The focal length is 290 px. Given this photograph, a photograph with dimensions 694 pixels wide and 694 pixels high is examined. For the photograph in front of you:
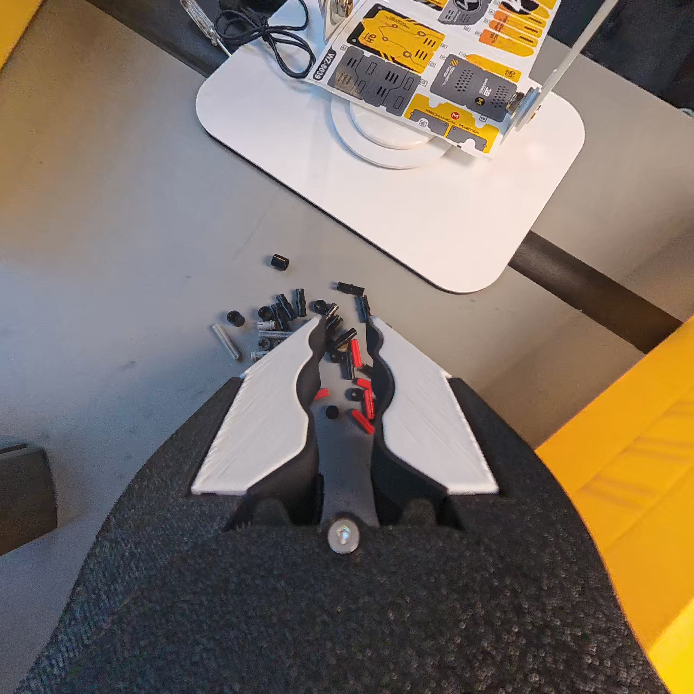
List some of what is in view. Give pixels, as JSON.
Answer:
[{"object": "black cable", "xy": [270, 37]}]

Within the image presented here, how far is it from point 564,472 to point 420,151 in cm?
19.4

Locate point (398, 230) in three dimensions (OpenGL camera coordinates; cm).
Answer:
(3.2, 7.2, -18.0)

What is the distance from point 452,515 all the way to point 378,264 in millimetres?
146

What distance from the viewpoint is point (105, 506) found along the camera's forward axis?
149 millimetres

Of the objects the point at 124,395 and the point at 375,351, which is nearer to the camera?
the point at 375,351

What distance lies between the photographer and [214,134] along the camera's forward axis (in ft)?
0.607

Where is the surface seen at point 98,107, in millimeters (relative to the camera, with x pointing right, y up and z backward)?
(-161, 155, -189)

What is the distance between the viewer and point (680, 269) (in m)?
0.187

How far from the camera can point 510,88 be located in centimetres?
19.4

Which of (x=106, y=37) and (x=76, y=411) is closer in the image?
(x=76, y=411)

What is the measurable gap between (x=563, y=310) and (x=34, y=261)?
0.317 m

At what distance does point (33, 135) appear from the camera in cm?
18.3

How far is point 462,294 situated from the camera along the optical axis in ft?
0.585

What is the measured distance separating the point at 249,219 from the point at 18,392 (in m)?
0.158

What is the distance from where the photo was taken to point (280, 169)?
183 millimetres

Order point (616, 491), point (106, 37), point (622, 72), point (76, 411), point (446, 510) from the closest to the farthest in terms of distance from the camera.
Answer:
point (446, 510) < point (616, 491) < point (76, 411) < point (106, 37) < point (622, 72)

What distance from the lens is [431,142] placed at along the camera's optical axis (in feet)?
0.610
